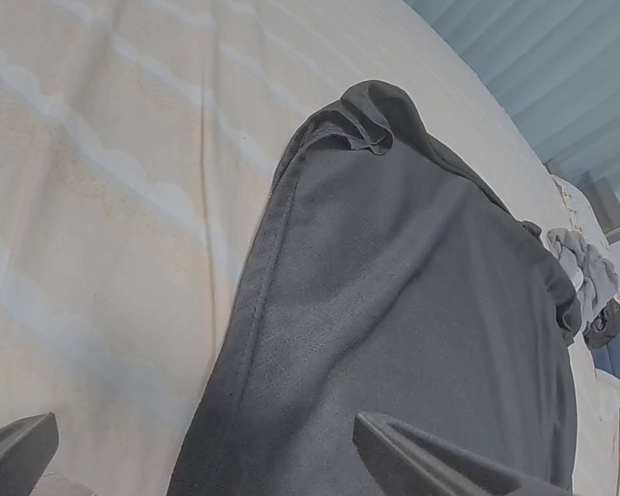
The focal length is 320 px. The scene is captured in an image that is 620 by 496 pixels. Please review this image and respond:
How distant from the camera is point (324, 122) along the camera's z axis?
0.23 meters

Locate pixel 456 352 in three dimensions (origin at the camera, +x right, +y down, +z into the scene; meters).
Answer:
(0.112, 0.074, 0.236)

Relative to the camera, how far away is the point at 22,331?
0.267 feet

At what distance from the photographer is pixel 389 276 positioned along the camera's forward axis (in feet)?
0.69

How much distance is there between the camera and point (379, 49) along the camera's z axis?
1.432ft

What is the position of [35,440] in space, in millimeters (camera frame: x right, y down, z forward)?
(-72, 55, 58)

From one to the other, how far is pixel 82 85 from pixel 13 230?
0.294 feet

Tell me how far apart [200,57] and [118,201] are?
0.433 ft

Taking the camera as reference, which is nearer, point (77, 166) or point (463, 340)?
point (77, 166)

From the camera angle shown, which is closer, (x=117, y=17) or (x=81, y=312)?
(x=81, y=312)

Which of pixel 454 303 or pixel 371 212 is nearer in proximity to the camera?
pixel 371 212

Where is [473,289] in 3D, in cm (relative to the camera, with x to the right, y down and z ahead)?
(15.0, 3.5, 29.3)

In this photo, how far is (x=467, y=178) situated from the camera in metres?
0.39

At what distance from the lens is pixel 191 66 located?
7.34 inches

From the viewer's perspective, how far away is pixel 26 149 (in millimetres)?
100

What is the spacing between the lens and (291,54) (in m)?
0.27

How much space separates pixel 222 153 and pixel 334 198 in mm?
75

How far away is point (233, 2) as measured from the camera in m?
0.25

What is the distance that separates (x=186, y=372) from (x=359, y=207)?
0.500 feet

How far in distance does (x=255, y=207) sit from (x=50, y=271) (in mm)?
106

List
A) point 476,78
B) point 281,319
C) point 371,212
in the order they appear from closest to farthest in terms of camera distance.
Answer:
point 281,319 → point 371,212 → point 476,78

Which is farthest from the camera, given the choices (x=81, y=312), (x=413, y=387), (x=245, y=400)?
(x=413, y=387)
